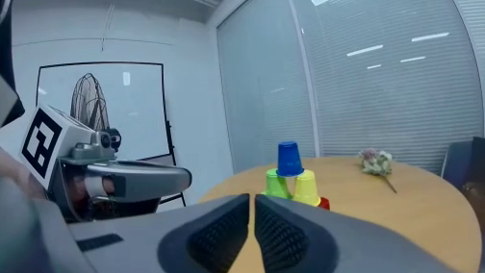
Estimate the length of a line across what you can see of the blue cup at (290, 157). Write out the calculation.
Real span ~ 8.7 cm
Endpoints: (290, 141), (290, 177)
Apparent span = 177 - 141 = 36 px
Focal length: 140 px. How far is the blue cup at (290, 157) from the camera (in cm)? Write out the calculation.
Depth = focal length * real span / apparent span = 140 * 8.7 / 36 = 33.8 cm
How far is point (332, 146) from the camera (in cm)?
93.7
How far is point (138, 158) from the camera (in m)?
1.062
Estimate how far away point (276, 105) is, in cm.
123.3
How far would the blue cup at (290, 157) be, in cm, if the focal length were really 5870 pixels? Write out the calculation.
Depth = focal length * real span / apparent span = 5870 * 8.7 / 36 = 1418.6 cm
